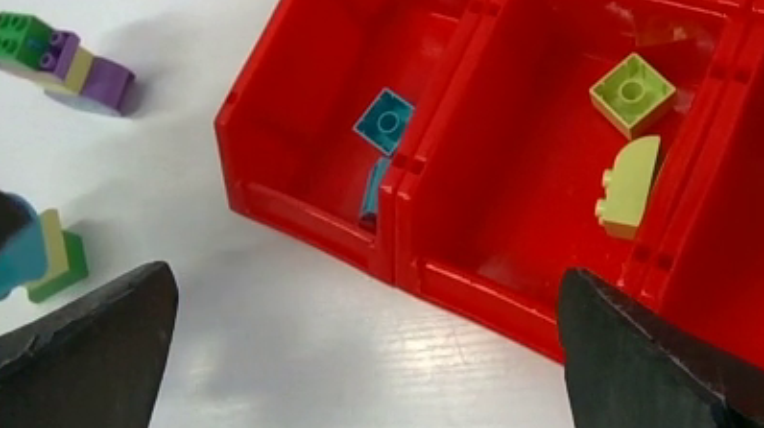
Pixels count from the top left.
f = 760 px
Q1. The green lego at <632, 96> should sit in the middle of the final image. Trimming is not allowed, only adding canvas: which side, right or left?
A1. right

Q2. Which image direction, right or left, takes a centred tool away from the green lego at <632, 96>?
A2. left

